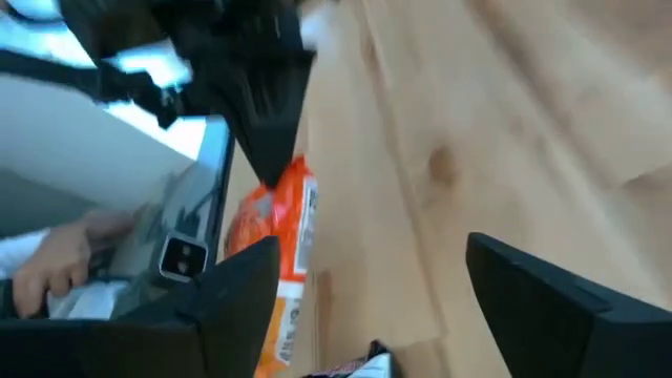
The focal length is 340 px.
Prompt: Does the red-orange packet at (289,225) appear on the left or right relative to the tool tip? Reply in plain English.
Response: Left!

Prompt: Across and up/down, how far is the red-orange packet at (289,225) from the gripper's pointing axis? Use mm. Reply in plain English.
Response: Go 39 mm to the left and 27 mm down.

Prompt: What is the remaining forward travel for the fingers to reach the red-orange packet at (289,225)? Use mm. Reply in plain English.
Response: 70 mm.

